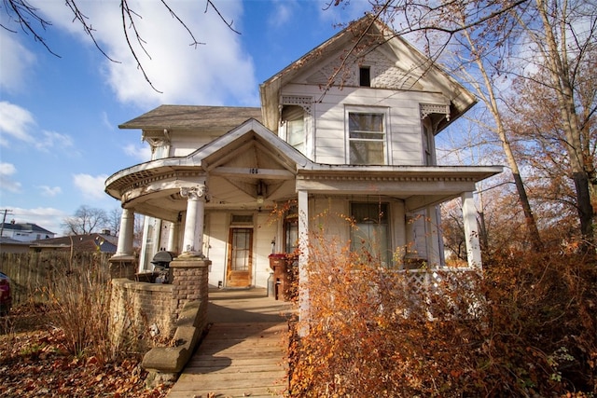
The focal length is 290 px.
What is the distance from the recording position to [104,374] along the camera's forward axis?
17.0 ft

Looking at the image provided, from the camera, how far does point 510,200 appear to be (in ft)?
51.0

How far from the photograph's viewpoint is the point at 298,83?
346 inches

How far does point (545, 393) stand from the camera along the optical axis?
391 centimetres

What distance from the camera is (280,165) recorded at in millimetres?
7156

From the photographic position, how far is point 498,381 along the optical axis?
3730 millimetres

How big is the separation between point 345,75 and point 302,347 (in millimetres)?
4310

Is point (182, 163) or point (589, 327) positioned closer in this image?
point (589, 327)

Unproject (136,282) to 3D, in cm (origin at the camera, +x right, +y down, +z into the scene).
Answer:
(-340, 176, 608)

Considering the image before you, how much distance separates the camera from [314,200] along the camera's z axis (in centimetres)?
843

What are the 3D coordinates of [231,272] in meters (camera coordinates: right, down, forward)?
(-2.36, 2.60, 10.22)

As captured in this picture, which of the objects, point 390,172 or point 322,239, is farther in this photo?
point 390,172

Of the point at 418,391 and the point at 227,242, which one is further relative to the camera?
the point at 227,242

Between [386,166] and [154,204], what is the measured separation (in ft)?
24.2

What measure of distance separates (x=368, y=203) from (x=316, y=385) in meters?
5.57

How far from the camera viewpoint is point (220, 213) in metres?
10.6

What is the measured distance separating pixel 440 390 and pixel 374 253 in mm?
4634

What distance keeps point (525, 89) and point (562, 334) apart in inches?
502

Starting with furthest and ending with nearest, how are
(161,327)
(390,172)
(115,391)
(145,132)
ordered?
(145,132), (390,172), (161,327), (115,391)

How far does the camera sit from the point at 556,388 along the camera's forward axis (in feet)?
12.5

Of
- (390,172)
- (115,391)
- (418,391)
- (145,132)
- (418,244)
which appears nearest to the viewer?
(418,391)

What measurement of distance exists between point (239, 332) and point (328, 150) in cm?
532

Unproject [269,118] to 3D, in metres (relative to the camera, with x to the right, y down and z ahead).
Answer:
(-1.03, -2.81, 10.13)
